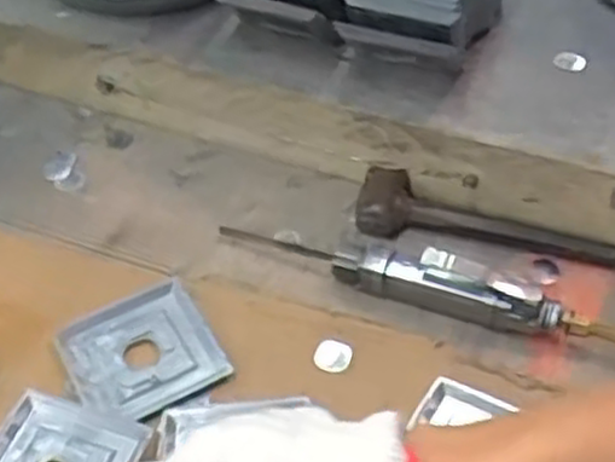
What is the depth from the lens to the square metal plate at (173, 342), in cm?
56.4
